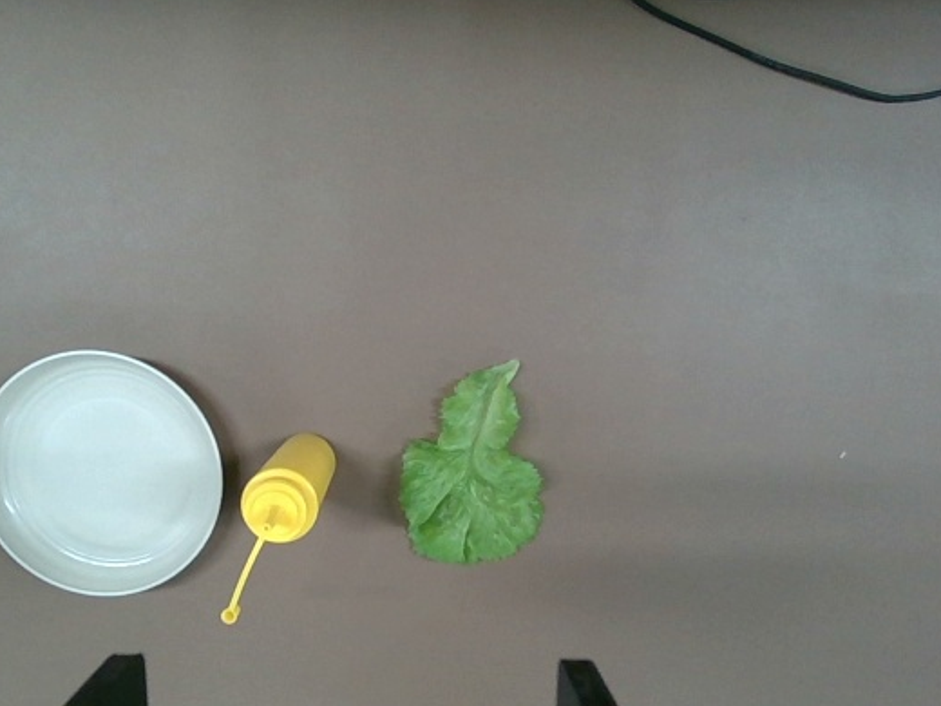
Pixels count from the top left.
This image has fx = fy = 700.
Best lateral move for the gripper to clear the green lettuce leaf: left.
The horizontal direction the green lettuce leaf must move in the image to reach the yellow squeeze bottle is left.
